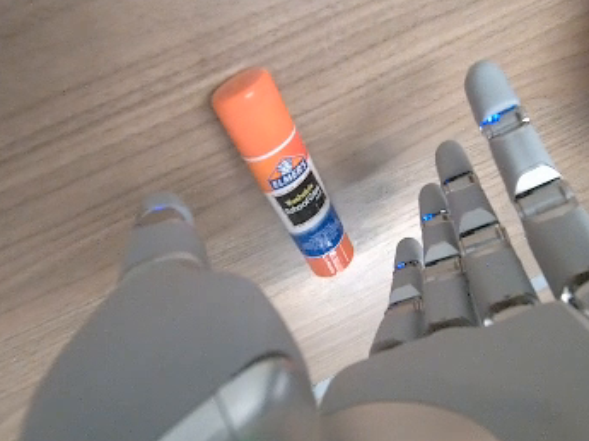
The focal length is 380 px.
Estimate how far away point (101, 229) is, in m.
0.18
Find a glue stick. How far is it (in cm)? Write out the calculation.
Position in the image: (284, 176)
Edges: (234, 76), (331, 275)
Apparent span = √((331 - 234)² + (275 - 76)²) = 221 px
True span ≈ 10.6 cm
Depth = focal length · true span / apparent span = 380 · 10.6 / 221 = 18.2 cm
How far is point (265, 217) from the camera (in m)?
0.21
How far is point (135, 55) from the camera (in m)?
0.15
